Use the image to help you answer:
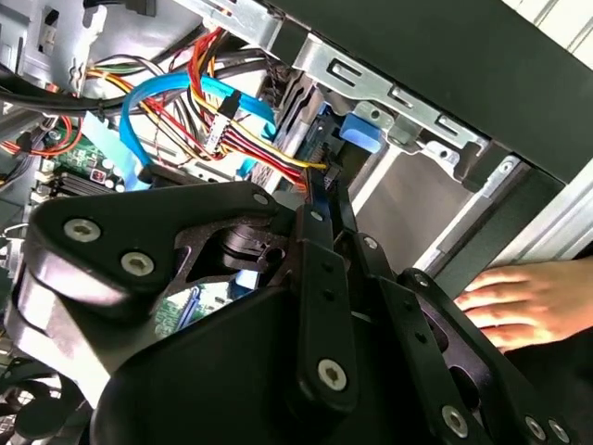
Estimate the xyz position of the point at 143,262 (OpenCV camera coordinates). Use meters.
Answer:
(-0.029, 0.008, 0.071)

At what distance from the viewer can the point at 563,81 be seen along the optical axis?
12.9 cm

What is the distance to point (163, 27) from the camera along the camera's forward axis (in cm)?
26.1

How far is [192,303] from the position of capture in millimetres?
380

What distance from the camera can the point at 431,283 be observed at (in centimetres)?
12.4

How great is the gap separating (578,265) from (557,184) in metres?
0.33

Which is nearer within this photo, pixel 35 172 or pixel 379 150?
pixel 379 150

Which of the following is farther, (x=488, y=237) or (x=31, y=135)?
(x=31, y=135)

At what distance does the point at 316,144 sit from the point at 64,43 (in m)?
0.17

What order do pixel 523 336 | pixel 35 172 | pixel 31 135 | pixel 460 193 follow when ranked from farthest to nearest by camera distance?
pixel 523 336 > pixel 35 172 > pixel 31 135 > pixel 460 193

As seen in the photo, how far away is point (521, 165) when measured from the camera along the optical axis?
149 millimetres

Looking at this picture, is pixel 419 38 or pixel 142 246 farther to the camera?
pixel 419 38

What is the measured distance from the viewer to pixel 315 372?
6.3 centimetres

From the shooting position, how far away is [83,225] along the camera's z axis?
0.234 feet

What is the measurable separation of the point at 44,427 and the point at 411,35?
39.3cm

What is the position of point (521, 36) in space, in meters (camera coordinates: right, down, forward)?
(0.075, -0.061, 0.121)

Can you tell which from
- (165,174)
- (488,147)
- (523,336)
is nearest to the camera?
(165,174)

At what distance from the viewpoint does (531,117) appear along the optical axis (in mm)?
135

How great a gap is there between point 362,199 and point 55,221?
12.8cm

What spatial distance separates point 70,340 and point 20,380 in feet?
1.17

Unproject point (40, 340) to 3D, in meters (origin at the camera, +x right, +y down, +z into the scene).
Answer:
(-0.053, 0.025, 0.075)

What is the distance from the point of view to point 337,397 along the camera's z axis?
61mm

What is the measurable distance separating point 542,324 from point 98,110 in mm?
452
